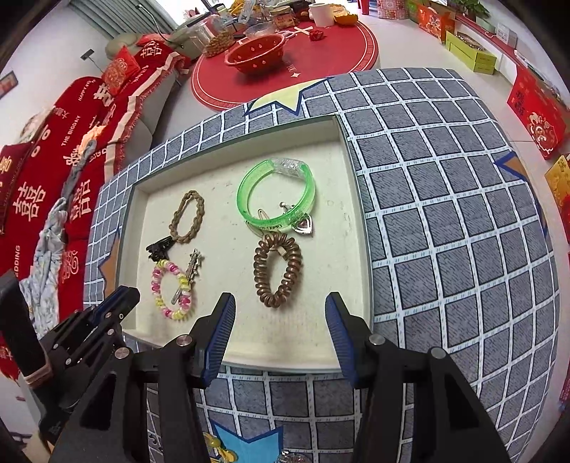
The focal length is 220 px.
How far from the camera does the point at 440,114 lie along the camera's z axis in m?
0.17

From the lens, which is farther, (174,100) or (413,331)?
(174,100)

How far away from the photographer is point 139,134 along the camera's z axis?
3.246 ft

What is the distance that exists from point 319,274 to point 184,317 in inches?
5.83

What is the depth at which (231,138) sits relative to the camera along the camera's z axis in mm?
258

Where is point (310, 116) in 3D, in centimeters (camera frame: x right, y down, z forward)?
(3.6, -14.8, 22.2)

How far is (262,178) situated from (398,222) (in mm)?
137

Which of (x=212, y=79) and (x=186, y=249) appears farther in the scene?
(x=212, y=79)

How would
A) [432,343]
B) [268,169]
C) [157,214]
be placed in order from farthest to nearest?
[157,214] → [268,169] → [432,343]

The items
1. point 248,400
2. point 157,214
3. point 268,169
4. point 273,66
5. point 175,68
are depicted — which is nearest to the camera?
point 248,400

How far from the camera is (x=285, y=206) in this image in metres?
0.20

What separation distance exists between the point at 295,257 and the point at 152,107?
1599 millimetres

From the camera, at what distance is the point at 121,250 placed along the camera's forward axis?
0.787ft

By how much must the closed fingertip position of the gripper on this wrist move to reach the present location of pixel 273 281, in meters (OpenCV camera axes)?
(-0.006, -0.004, 0.057)

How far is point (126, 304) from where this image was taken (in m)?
0.17

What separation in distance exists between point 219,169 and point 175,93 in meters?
2.04

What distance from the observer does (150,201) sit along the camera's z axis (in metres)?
0.28

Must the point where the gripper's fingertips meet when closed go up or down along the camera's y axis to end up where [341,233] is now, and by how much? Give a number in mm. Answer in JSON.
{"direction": "up", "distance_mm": 45}

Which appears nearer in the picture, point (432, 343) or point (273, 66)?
point (432, 343)

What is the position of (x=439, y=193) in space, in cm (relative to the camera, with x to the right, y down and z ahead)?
(14.4, -4.5, 15.5)

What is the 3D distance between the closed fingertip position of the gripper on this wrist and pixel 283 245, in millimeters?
61

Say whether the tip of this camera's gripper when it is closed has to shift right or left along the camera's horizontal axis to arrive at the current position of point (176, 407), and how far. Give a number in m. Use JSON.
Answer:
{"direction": "left", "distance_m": 0.030}

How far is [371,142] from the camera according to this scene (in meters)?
0.19

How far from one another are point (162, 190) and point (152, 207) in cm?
3.0

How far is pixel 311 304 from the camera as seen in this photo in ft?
0.56

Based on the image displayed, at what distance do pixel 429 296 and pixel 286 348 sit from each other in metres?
0.12

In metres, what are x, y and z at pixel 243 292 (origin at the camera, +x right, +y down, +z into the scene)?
(-0.032, 0.044, 0.193)
